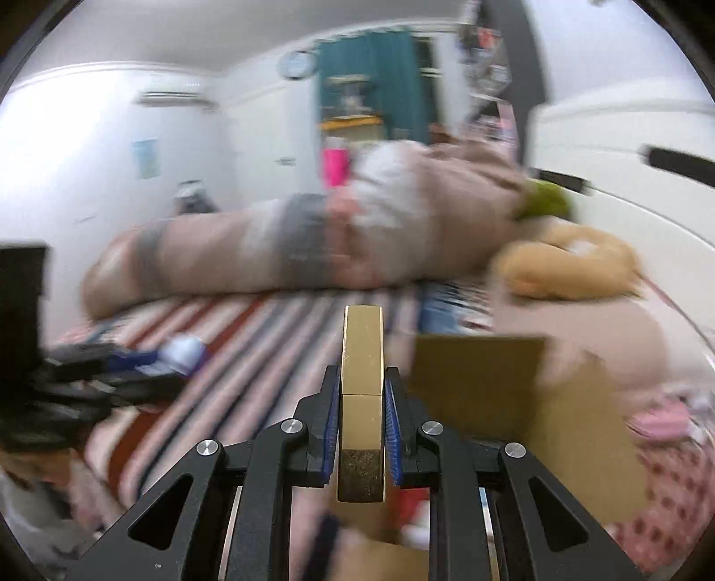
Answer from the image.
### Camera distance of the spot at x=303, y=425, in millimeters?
Looks like 77 mm.

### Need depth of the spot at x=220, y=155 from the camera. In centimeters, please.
That's 279.0 cm.

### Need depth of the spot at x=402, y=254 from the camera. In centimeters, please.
About 62.4 cm from the camera.

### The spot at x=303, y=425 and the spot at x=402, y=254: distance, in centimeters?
About 58.0 cm.

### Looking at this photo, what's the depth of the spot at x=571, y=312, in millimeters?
Depth: 342 mm.

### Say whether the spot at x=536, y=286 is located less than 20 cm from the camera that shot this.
no

